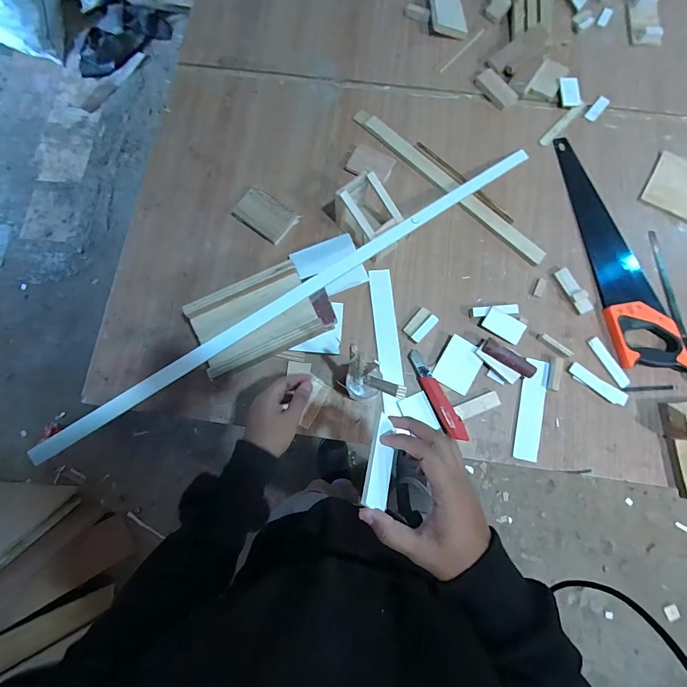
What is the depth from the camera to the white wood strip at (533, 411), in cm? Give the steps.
Opposite edges: (537, 360), (523, 461)
Actual span across the view ≈ 18.8 cm
Span in pixels = √((537 - 523)² + (461 - 360)²) = 102 px
Focal length ≈ 350 px
Depth = focal length · actual span / span in pixels = 350 · 18.8 / 102 = 64.5 cm
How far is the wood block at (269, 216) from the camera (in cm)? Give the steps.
Opposite edges: (240, 198), (288, 232)
Actual span across the view ≈ 12.1 cm
Span in pixels = √((288 - 240)² + (232 - 198)²) = 59 px
Depth = focal length · actual span / span in pixels = 350 · 12.1 / 59 = 71.8 cm
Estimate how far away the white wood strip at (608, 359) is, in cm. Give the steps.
Opposite edges: (590, 338), (627, 387)
Actual span across the view ≈ 11.7 cm
Span in pixels = √((627 - 590)² + (387 - 338)²) = 61 px
Depth = focal length · actual span / span in pixels = 350 · 11.7 / 61 = 67.1 cm
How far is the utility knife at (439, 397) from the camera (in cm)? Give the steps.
Opposite edges: (409, 352), (463, 441)
Actual span across the view ≈ 19.3 cm
Span in pixels = √((463 - 409)² + (441 - 352)²) = 104 px
Depth = focal length · actual span / span in pixels = 350 · 19.3 / 104 = 65.0 cm
